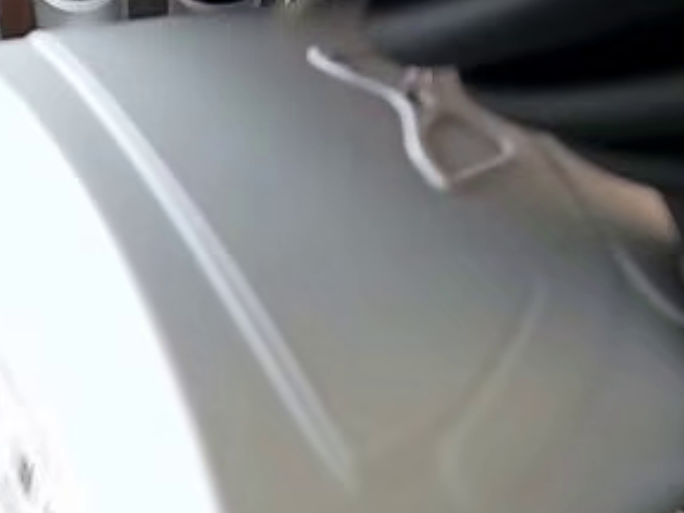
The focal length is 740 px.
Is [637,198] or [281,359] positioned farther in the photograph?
[637,198]

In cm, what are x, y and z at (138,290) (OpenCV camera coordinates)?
(-1.7, 0.3, 5.9)

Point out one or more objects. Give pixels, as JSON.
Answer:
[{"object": "white cup", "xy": [264, 407]}]

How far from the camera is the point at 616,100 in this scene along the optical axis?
6.1cm

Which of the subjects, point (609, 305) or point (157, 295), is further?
point (609, 305)

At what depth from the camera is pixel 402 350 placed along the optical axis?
68 mm

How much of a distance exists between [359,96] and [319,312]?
0.078 feet

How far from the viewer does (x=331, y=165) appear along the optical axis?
7.1 cm

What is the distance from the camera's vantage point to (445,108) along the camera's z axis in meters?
0.078

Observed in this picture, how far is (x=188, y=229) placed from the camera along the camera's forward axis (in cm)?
6.3

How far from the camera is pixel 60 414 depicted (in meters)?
0.068

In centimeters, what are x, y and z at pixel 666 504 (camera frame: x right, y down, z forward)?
(3.6, 2.8, 9.2)

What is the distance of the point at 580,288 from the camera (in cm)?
7.9

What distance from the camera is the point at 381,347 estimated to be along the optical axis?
0.219 ft

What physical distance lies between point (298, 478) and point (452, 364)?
0.059ft

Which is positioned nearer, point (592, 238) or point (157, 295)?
point (157, 295)
